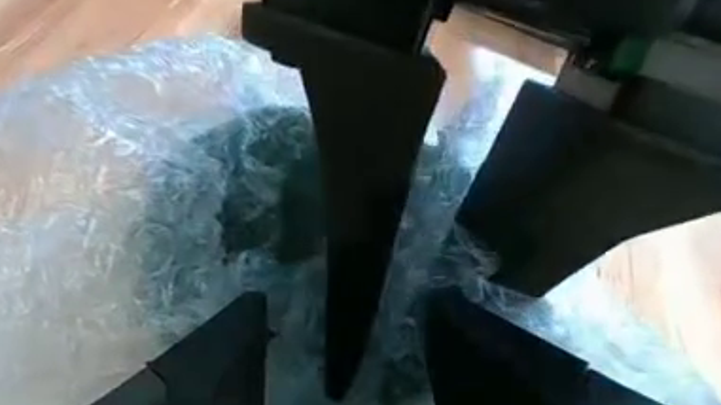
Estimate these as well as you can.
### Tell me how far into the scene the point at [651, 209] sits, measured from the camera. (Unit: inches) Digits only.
4.3

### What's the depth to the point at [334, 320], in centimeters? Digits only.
11.4

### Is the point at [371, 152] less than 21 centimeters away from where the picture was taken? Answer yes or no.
Yes.

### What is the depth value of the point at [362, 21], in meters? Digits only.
0.098

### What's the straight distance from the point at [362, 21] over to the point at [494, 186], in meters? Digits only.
0.041

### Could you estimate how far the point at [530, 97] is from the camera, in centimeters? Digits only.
11.6

